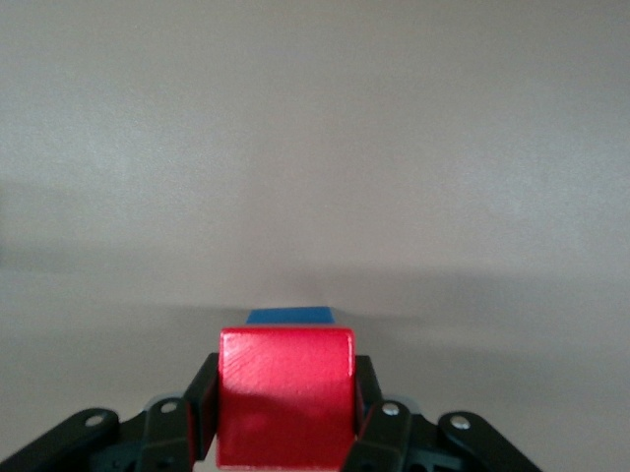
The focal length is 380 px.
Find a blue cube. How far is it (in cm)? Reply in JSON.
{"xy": [287, 315], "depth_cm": 23.0}
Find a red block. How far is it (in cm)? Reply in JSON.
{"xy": [286, 394], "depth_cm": 14.0}
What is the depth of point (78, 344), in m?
0.234
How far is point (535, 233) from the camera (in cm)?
24.4
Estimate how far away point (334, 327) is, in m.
0.146
